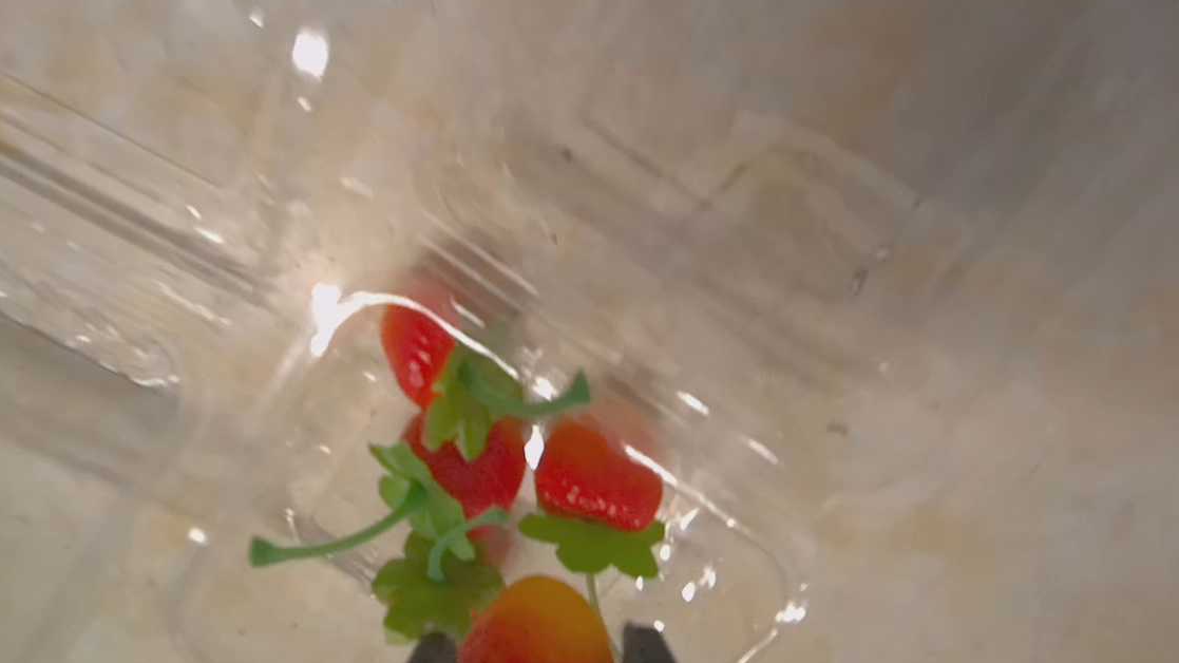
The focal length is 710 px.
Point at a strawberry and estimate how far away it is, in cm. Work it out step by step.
Pixel: (594, 486)
Opposite edges: (539, 461), (663, 492)
Apparent size = sqrt((663 - 539)^2 + (492 - 461)^2) = 128 px
True size ≈ 2.4 cm
Depth = focal length * true size / apparent size = 710 * 2.4 / 128 = 13.3 cm
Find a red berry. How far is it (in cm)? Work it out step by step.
Pixel: (482, 481)
Opposite edges: (425, 463), (525, 468)
Apparent size = sqrt((525 - 425)^2 + (468 - 463)^2) = 100 px
True size ≈ 2.0 cm
Depth = focal length * true size / apparent size = 710 * 2.0 / 100 = 14.2 cm
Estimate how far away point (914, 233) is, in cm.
13.2
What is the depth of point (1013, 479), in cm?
14.4
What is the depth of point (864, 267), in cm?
13.5
